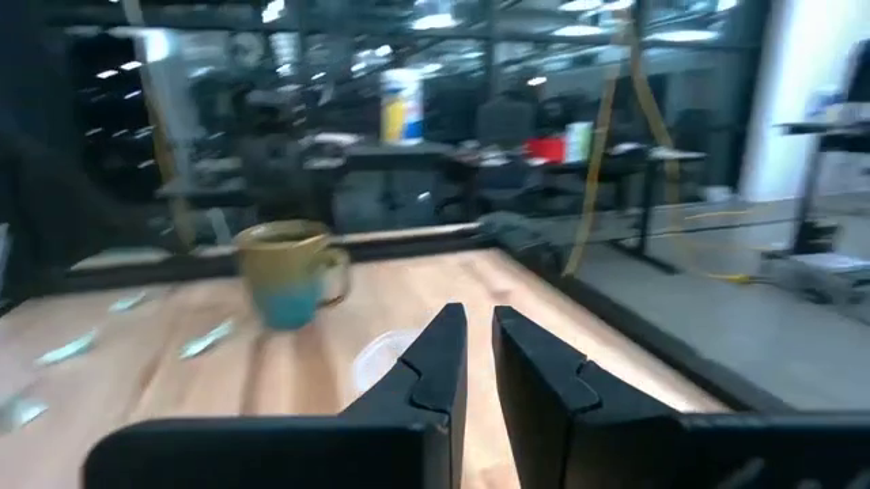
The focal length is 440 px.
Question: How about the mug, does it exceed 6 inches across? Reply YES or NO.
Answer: NO

